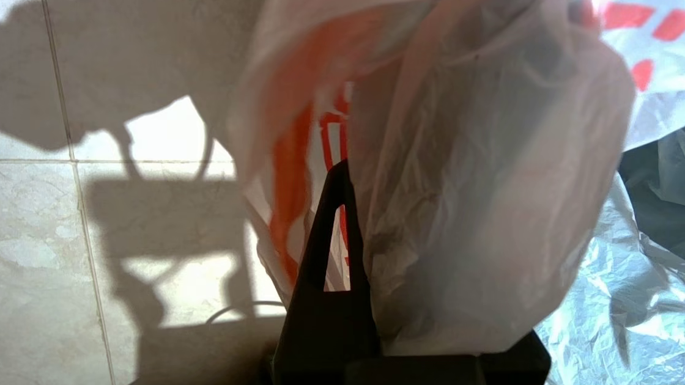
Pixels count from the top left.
From the lens, the surface at x=204, y=160 is about 351 mm away.
Checking the surface at x=187, y=70 against the surface at x=24, y=304, the one with less depth is the surface at x=187, y=70.
The surface at x=189, y=236 lies at roughly 386 mm from the camera.
The camera depth at the surface at x=136, y=107 is 313 mm.
The estimated depth of the surface at x=151, y=52 from the camera is 297 mm.
Looking through the camera, the surface at x=140, y=89 is about 307 mm away.
